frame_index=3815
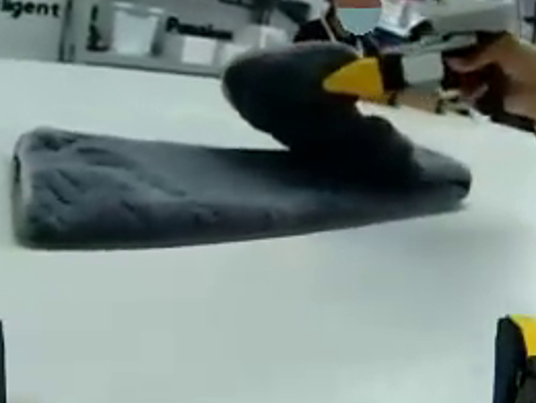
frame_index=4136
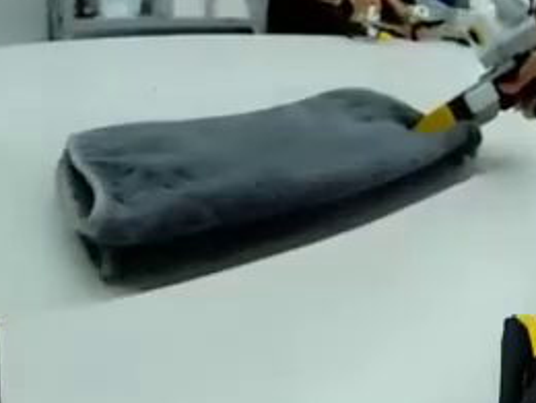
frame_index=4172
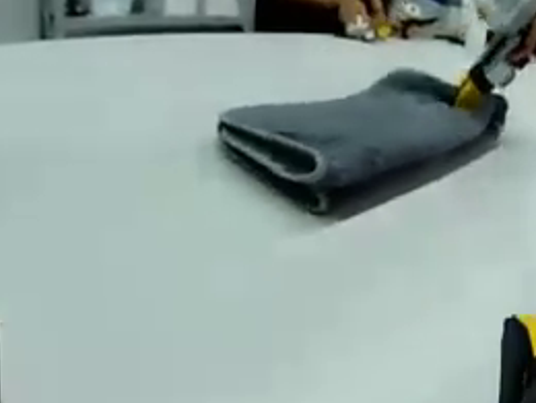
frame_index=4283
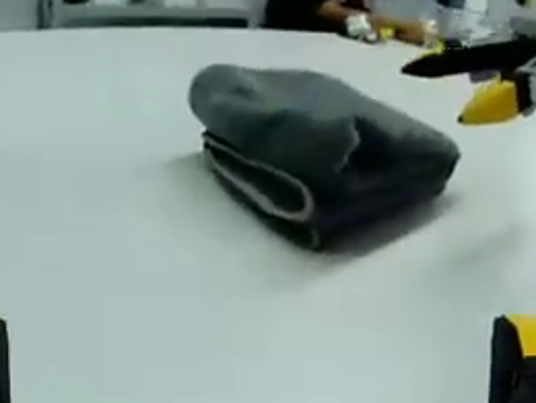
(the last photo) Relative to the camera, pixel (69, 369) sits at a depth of 16.9 cm.
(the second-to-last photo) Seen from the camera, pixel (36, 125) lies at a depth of 40.9 cm.
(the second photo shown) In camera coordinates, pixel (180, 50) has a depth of 91.4 cm.
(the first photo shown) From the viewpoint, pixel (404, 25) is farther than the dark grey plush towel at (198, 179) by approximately 313.0 cm.
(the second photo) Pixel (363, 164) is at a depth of 31.9 cm.
